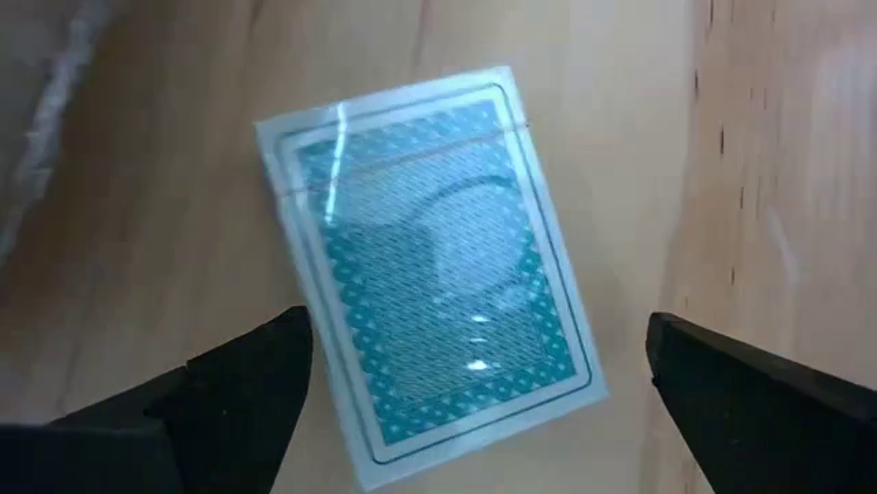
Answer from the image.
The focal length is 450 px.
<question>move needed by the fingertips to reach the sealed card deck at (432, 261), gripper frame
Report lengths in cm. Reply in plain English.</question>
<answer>The three-part move needed to put the fingertips on the sealed card deck at (432, 261) is 1.2 cm left, 1.8 cm up and 0.0 cm back.</answer>
